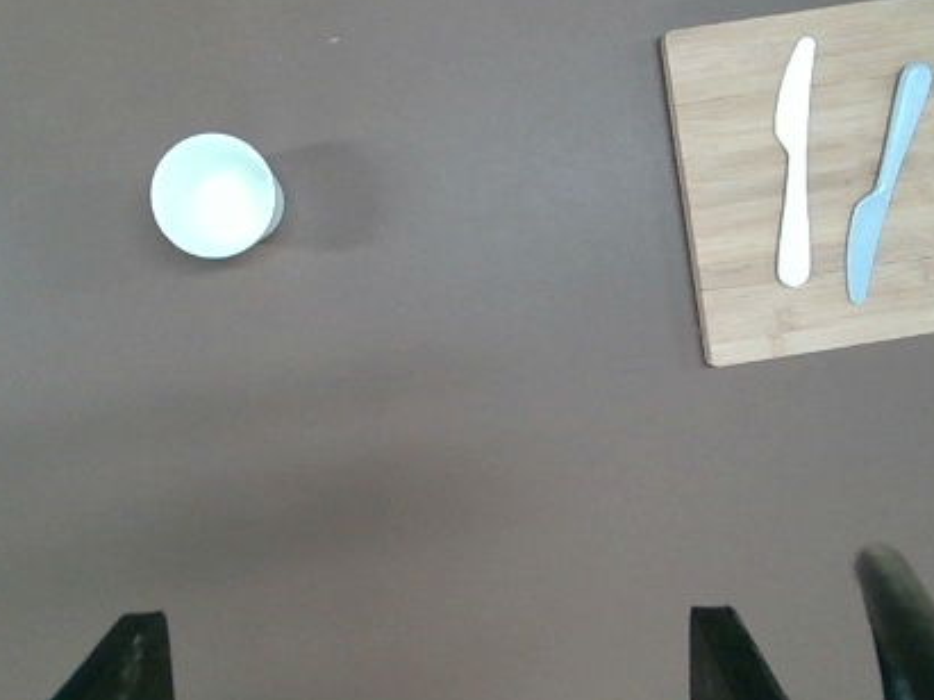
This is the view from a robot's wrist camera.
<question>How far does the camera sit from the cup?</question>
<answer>56.6 centimetres.</answer>
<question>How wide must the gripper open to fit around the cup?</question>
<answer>7.7 centimetres.</answer>
